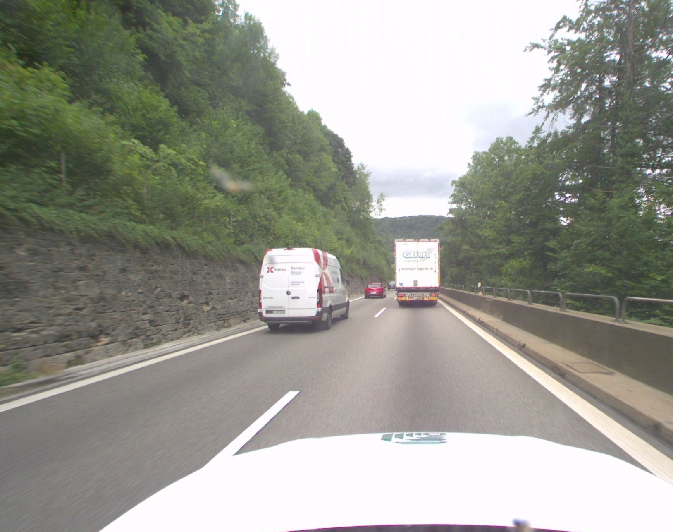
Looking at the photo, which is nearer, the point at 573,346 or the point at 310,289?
the point at 573,346

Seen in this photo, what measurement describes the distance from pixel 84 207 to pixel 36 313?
304 cm

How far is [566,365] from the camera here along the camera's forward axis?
5.80 meters

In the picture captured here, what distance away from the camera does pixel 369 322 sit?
15.0 metres

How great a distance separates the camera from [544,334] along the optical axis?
28.3 ft

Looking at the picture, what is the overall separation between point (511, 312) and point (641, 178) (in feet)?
40.8

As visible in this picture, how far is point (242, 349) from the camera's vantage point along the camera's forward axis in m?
9.47

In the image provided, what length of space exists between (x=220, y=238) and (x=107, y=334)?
700 cm

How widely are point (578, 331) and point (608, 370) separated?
1.54 m

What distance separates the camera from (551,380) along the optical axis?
5.50 m

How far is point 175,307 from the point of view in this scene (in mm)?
11716

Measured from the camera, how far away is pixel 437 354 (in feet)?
26.5

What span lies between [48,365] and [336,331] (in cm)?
681

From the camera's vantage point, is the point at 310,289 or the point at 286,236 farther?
the point at 286,236

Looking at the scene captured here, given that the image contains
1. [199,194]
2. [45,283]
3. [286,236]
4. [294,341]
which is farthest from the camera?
[286,236]

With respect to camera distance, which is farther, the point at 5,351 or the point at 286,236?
the point at 286,236

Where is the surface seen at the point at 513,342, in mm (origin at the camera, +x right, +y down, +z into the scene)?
(4209, 1779, 8791)

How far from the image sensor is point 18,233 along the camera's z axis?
8.11m

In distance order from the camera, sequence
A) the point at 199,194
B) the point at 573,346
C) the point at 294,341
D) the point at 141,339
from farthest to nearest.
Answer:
the point at 199,194 → the point at 294,341 → the point at 141,339 → the point at 573,346

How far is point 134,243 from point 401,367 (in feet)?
24.6

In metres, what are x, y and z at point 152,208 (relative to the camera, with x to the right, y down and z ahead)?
(-4.94, -1.56, 12.45)

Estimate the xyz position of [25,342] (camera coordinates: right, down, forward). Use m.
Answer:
(-4.88, 1.24, 7.49)

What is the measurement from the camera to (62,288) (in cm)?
855
